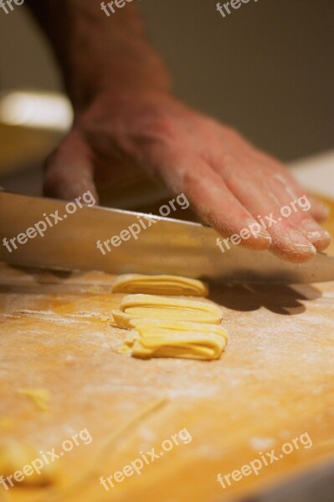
[request] Could you tell me how long the yellow pasta ribbon at pixel (165, 309) is in the real world?
[reply] 0.060 meters
[request] How far into the scene is the yellow pasta ribbon at pixel (165, 309), counting from the camera?
[reply] 0.464 meters
